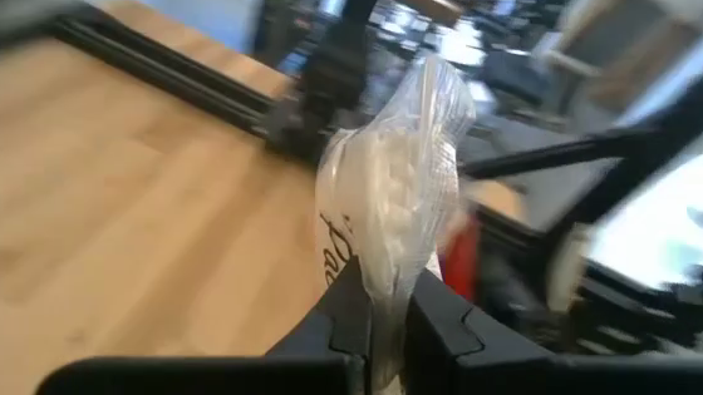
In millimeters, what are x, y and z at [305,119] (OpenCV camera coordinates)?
(-60, -101, 528)

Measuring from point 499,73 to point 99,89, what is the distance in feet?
7.206

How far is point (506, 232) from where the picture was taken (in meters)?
0.563

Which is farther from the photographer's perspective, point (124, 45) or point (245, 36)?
point (245, 36)

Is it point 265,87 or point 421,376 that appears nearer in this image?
point 421,376

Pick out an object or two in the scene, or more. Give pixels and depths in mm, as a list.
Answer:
- white crinkly sachet [394, 187]: 96 mm

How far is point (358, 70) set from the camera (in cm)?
45.7

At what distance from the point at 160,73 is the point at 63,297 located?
344 millimetres

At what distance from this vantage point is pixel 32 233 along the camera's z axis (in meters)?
0.347

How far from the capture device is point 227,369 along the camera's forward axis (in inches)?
1.32

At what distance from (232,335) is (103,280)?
120 mm

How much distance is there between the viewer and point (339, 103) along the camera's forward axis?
49.6 centimetres

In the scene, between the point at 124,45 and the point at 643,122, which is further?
the point at 124,45

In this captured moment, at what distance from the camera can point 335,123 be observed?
20.62 inches

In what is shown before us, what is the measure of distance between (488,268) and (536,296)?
6.6cm

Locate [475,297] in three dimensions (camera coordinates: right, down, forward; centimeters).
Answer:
(13.4, 10.9, 43.9)

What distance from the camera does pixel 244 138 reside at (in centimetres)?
54.6

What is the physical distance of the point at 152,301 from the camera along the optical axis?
34.7cm
